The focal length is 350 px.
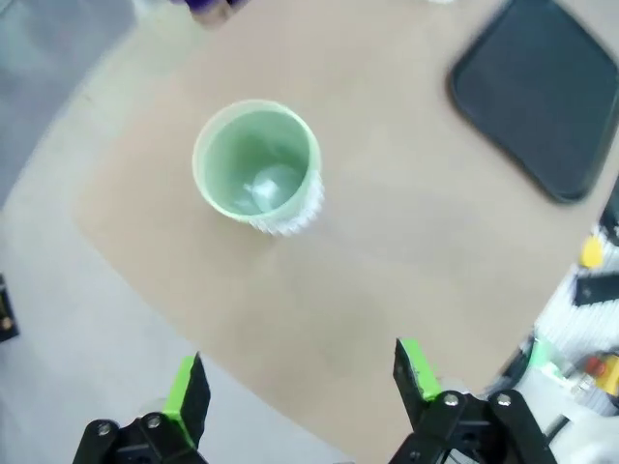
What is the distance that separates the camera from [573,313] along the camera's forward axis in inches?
20.27

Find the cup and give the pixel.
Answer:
(256, 161)

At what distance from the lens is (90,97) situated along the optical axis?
1269 mm

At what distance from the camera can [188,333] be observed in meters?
0.391

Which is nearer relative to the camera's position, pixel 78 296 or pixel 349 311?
pixel 349 311

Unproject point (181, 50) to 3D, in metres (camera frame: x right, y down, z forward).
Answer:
(-0.511, -0.791, 1.264)

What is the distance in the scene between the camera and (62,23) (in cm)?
128.6

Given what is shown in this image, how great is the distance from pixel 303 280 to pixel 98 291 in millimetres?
1213

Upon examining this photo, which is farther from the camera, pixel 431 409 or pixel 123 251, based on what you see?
pixel 123 251

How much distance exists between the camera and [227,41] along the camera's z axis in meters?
0.392

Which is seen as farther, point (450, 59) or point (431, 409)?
point (450, 59)

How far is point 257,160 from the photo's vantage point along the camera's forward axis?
0.352 m

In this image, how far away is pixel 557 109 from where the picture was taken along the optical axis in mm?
378

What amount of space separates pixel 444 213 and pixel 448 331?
0.457 feet

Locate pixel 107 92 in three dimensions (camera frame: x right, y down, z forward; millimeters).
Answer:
(-848, -639, 1267)

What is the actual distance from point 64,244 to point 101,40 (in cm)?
96.8

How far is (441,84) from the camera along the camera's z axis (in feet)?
1.265

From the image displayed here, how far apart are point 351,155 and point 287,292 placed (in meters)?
0.170
